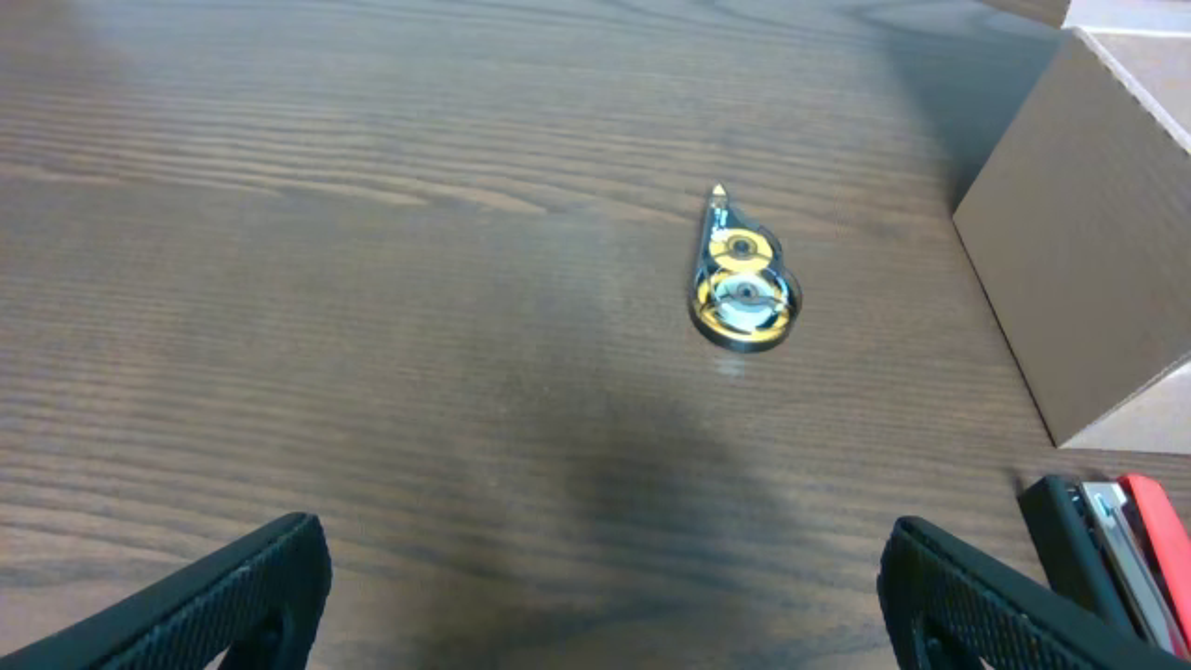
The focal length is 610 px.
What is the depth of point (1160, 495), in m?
0.199
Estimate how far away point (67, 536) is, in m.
0.200
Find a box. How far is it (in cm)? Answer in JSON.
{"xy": [1072, 214], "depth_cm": 22.5}
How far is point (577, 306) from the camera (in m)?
0.268
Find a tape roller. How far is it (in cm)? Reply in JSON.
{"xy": [747, 294], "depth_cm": 25.8}
